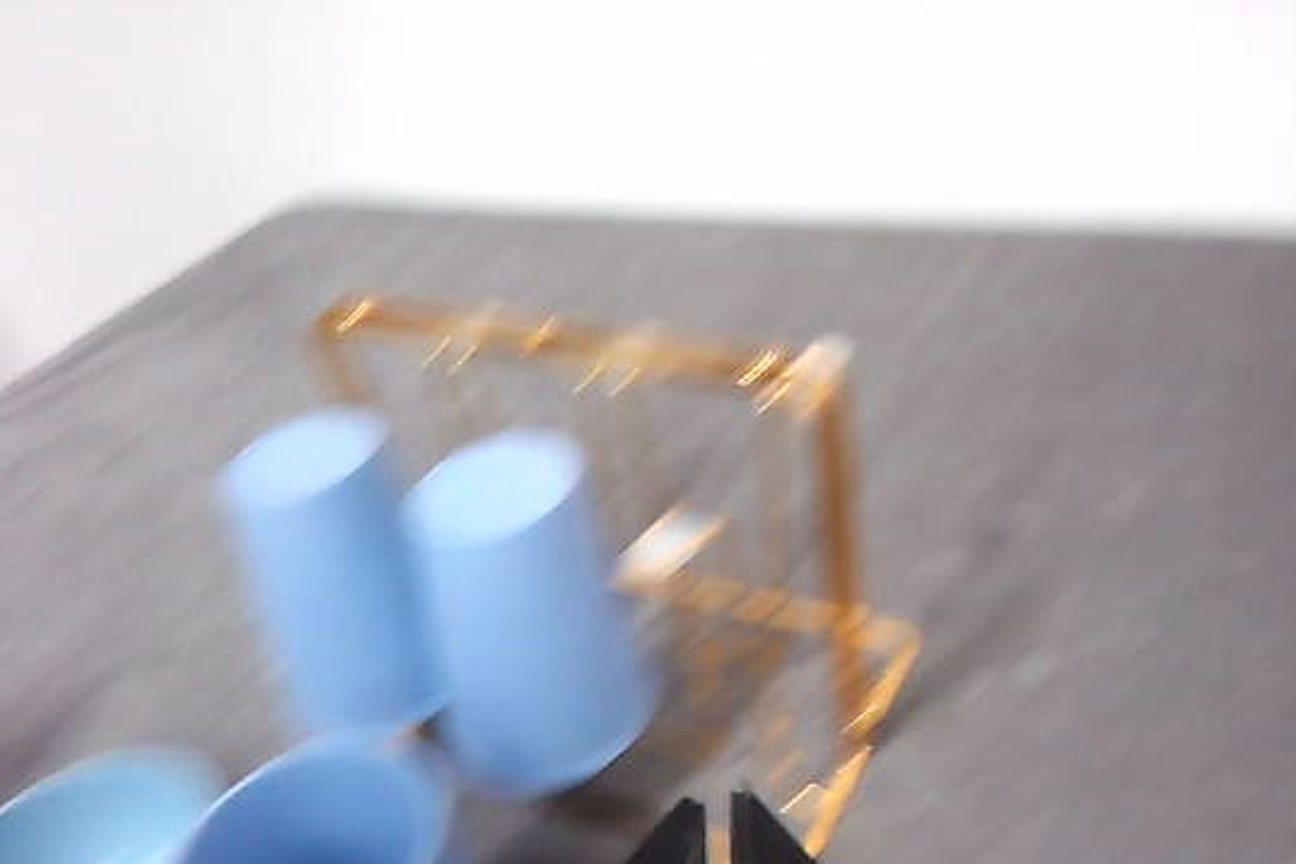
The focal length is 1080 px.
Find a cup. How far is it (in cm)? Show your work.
Position in the image: (551, 679)
Opposite edges: (465, 447), (573, 782)
Span in pixels = √((573 - 465)² + (782 - 447)²) = 352 px
Physical span ≈ 13.0 cm
Distance = focal length · physical span / span in pixels = 1080 · 13.0 / 352 = 39.9 cm
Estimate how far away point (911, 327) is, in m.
0.67
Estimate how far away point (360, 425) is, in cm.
41.7
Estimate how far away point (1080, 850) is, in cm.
38.7
